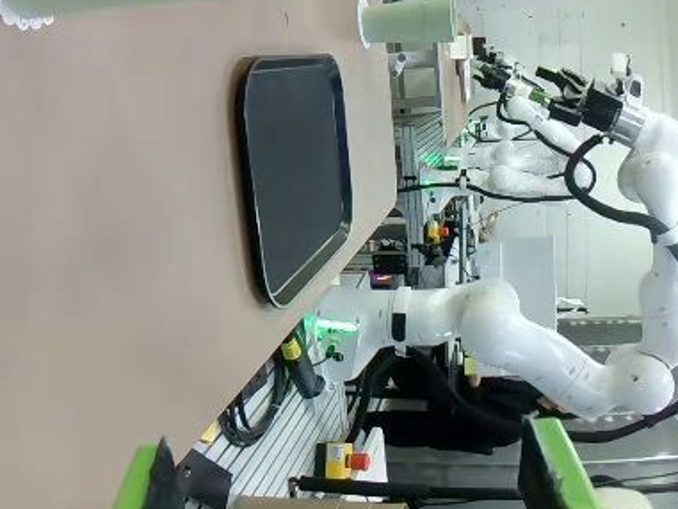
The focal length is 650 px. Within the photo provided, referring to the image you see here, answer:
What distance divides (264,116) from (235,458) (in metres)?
0.533

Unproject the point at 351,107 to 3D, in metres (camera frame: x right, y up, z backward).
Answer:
(0.018, 0.215, -0.925)

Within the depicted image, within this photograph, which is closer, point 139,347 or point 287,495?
point 139,347

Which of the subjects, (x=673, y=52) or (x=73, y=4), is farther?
(x=673, y=52)

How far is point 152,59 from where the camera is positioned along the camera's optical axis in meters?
0.442

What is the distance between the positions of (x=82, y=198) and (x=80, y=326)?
0.264 feet

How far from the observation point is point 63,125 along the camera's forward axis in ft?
1.180

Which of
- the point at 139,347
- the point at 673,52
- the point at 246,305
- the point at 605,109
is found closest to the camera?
the point at 139,347

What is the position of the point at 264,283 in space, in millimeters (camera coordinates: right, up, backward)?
(-74, -29, -634)

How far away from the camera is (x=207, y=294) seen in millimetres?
540

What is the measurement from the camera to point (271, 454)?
103.8cm

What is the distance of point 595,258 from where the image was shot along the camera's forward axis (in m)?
4.575

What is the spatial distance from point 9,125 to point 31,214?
52mm

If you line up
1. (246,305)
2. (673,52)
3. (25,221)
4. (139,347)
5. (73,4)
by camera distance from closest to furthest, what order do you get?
(73,4), (25,221), (139,347), (246,305), (673,52)

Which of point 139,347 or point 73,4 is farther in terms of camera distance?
point 139,347

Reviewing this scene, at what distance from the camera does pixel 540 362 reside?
1.123 meters

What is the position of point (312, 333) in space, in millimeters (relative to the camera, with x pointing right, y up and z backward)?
(-50, -149, -1204)

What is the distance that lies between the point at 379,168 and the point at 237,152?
0.535 meters

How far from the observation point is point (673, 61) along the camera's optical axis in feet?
13.221

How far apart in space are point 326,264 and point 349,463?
636 mm

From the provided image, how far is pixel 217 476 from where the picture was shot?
2.708 ft

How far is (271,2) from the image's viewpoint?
0.635 m

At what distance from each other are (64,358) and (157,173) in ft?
0.521
